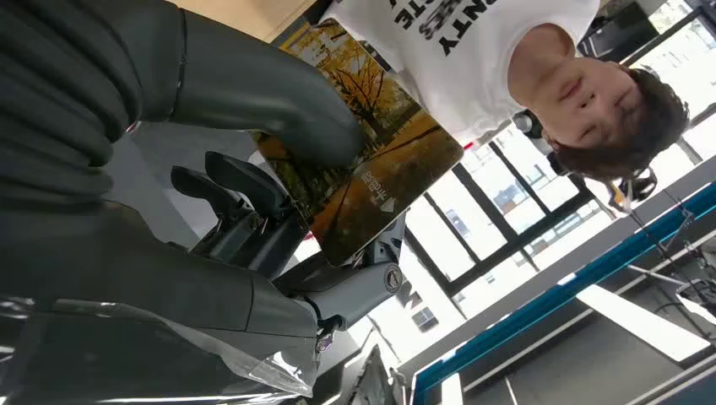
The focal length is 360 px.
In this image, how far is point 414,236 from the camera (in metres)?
5.751

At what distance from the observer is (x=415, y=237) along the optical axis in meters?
5.740

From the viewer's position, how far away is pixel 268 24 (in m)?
0.582
